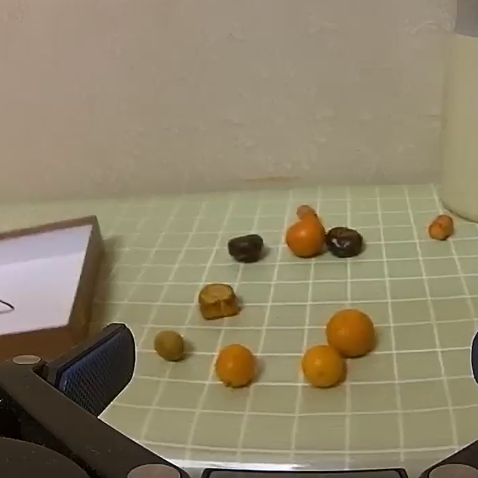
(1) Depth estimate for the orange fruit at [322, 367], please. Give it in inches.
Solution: approximately 14.5 inches
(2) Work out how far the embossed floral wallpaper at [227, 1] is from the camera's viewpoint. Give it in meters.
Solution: approximately 0.604 meters
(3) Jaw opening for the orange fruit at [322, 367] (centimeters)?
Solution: approximately 3.3 centimeters
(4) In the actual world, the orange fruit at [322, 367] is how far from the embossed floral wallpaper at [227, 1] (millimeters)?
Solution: approximately 453 millimeters
